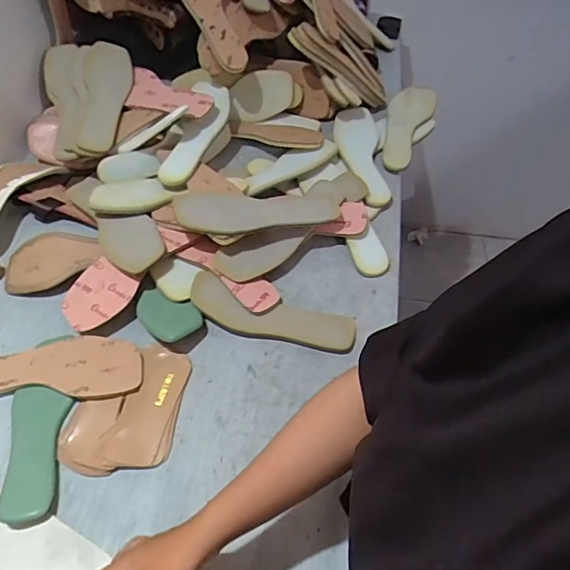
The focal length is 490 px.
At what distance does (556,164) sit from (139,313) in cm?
122.4

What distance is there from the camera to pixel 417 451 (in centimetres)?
28.4

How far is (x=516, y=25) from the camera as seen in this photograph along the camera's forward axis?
2.717 feet

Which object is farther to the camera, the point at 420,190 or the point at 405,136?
the point at 420,190

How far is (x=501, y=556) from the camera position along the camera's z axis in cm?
22.7

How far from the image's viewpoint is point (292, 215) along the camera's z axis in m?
0.721

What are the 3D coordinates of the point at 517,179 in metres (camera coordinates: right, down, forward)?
(0.663, -0.302, 1.403)

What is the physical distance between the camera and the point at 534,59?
96.0 centimetres

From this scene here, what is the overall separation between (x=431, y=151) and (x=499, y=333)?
1.092 meters

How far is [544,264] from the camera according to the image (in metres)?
0.238

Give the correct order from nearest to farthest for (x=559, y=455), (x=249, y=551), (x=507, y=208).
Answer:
(x=559, y=455) → (x=249, y=551) → (x=507, y=208)

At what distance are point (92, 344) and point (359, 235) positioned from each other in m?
0.417

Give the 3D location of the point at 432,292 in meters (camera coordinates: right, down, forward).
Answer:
(0.450, 0.023, 1.508)

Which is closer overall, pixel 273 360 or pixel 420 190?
pixel 273 360

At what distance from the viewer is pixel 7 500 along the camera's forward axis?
1.842ft

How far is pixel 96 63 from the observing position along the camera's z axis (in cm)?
84.3

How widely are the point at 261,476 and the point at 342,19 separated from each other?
30.21 inches

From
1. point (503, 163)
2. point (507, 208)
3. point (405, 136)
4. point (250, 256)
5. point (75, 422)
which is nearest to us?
point (75, 422)

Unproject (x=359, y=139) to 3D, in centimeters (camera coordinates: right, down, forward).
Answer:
(13.3, -26.1, 88.3)

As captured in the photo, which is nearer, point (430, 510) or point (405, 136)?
point (430, 510)

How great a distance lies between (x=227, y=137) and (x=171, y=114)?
0.108 meters

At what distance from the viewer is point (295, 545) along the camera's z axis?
0.549m

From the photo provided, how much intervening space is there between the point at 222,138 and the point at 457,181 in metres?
0.807
